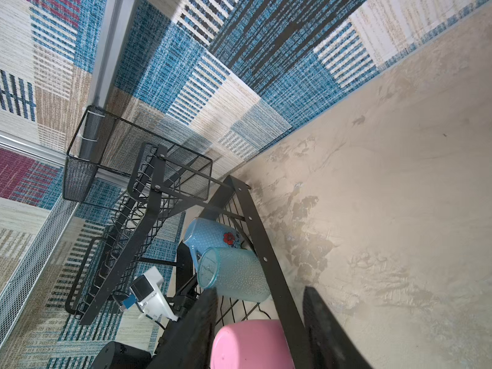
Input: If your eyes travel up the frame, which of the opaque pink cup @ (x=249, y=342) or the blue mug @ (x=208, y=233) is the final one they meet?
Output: The blue mug
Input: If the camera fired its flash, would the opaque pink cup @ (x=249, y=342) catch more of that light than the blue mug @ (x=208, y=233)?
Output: Yes
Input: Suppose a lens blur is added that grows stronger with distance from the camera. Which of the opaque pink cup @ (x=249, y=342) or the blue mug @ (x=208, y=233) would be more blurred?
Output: The blue mug
